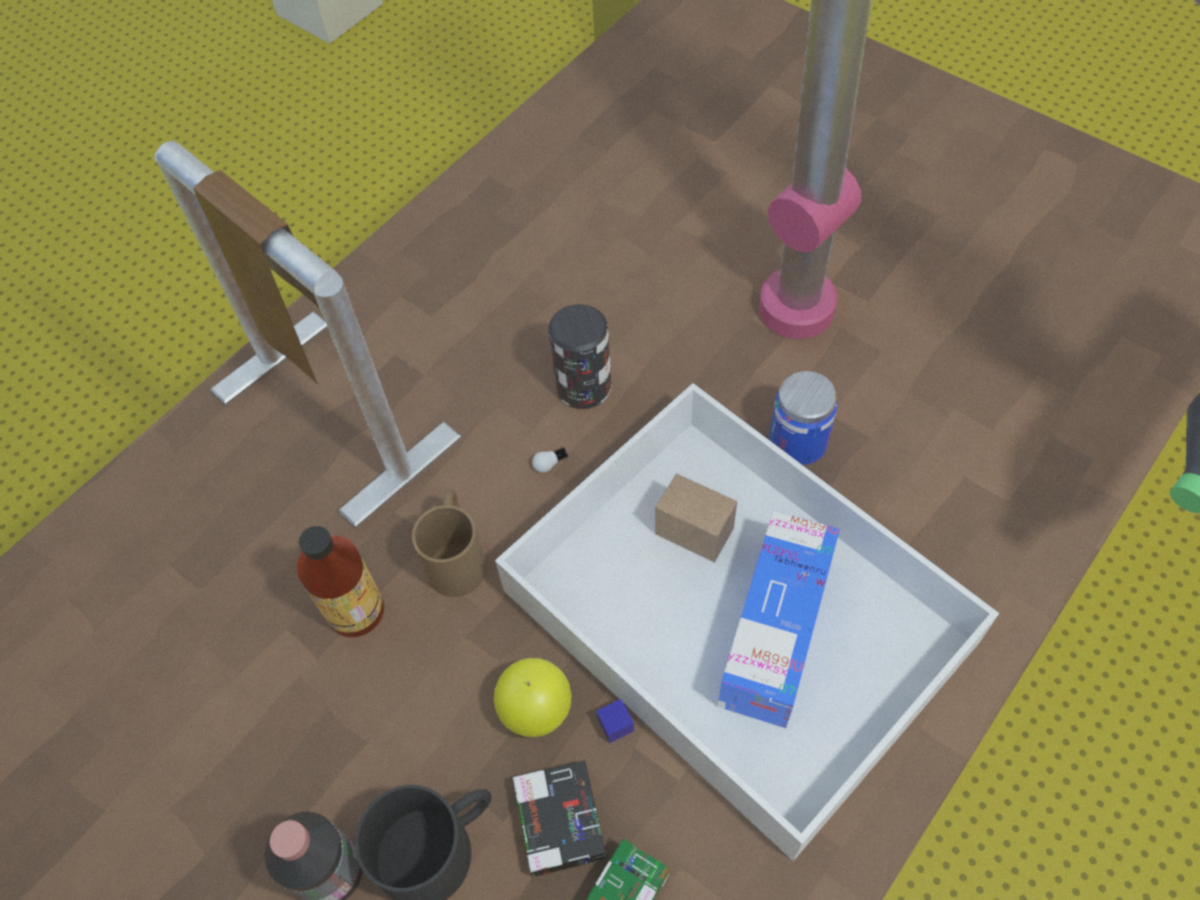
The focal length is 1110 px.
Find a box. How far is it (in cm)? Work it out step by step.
Pixel: (778, 619)
Opposite edges: (751, 716), (805, 519)
Size in the image = sqrt((805 - 751)**2 + (716 - 519)**2) = 204 px
True size ~ 20.7 cm
Distance = focal length * true size / size in the image = 1110 * 20.7 / 204 = 112.6 cm
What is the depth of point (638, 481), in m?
1.253
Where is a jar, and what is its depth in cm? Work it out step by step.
Pixel: (804, 416)
Opposite edges: (792, 457), (814, 372)
Size in the image = sqrt((814 - 792)**2 + (457 - 372)**2) = 88 px
True size ~ 9.8 cm
Distance = focal length * true size / size in the image = 1110 * 9.8 / 88 = 123.6 cm
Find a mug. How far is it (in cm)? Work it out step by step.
Pixel: (417, 842)
Opposite edges: (355, 839), (470, 846)
Size in the image = sqrt((470 - 355)**2 + (846 - 839)**2) = 115 px
True size ~ 10.3 cm
Distance = focal length * true size / size in the image = 1110 * 10.3 / 115 = 99.4 cm
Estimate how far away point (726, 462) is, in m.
1.261
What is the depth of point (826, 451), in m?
1.267
